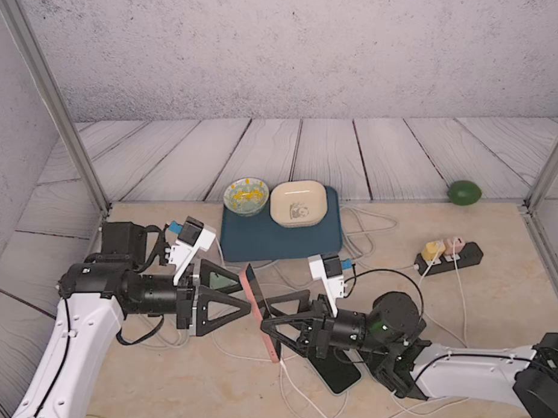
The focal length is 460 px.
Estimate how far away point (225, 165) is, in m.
1.183
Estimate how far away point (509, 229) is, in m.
1.192
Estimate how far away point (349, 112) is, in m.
1.068
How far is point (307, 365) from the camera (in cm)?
93.4
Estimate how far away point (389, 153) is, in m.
1.153
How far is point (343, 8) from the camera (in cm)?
89.3
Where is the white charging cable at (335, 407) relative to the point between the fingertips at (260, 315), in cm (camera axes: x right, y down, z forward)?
13.3, 21.1, 19.1
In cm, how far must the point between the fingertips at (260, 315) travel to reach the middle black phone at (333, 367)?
29.1
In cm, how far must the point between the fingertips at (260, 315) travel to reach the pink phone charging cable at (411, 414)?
39.4
